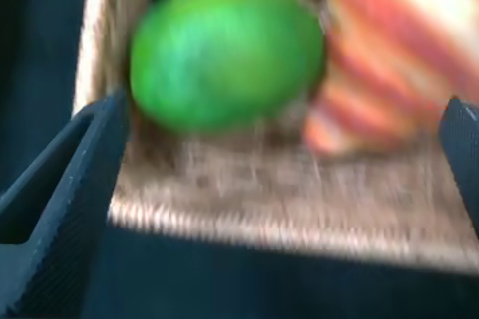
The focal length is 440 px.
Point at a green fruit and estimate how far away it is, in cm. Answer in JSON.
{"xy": [230, 39], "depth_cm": 15.8}
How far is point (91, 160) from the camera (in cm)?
10.1
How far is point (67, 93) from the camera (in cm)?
23.0
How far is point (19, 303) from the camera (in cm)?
6.7
